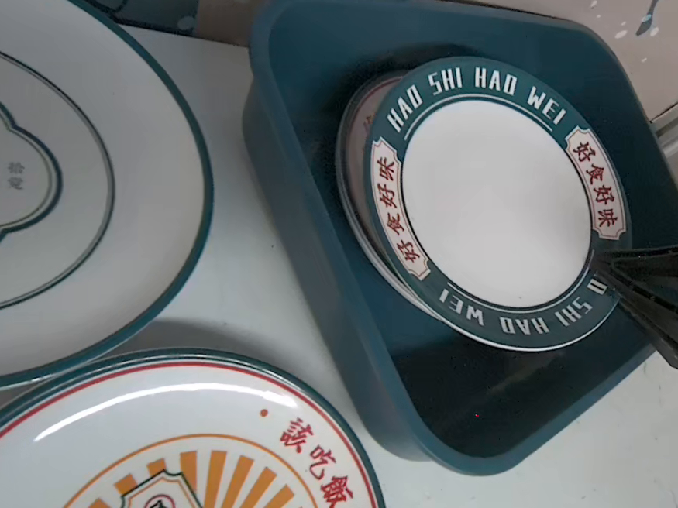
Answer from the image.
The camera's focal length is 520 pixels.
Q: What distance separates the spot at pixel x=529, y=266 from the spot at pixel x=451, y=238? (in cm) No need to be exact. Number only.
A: 5
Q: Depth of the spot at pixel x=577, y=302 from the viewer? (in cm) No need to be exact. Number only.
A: 30
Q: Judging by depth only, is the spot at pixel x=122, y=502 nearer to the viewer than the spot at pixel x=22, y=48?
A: yes
